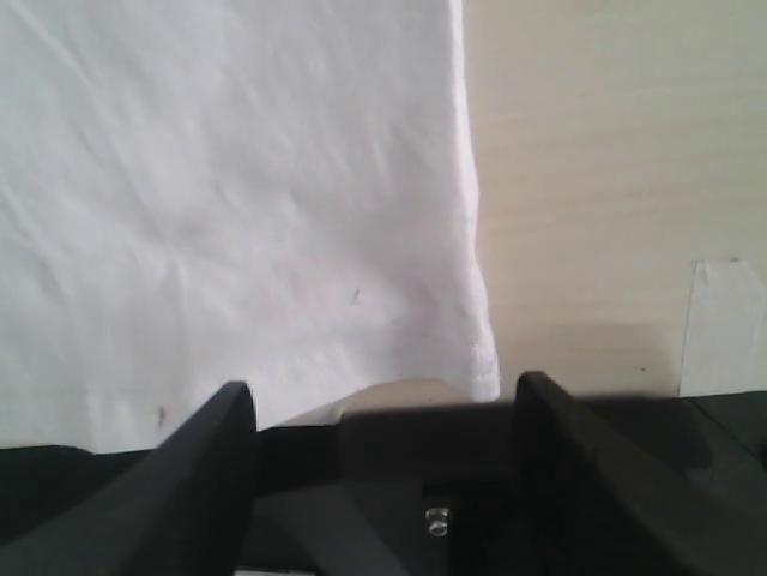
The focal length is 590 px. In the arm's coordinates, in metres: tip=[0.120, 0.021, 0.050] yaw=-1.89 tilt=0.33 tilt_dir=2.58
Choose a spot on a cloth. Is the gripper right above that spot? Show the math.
Cloth: pixel (237, 179)
Going straight down, the gripper lands at: (403, 261)
Offset right in the picture ≈ -0.045 m
Offset up in the picture ≈ 0.021 m
Picture right, in the arm's axes = (cos(yaw), sin(yaw)) = (cos(-1.89), sin(-1.89)) = (-0.314, -0.949)
Picture up, in the arm's axes = (-sin(yaw), cos(yaw)) = (0.949, -0.314)
Move = offset right * picture right + offset up * picture up = -0.045 * (-0.314, -0.949) + 0.021 * (0.949, -0.314) = (0.034, 0.036) m
Goal = tip + move = (0.120, 0.021) + (0.034, 0.036) = (0.154, 0.057) m
Length of the move = sqrt(0.034^2 + 0.036^2) = 0.050 m
Lined up (within 0.02 m)? 0.050 >= 0.02, so no
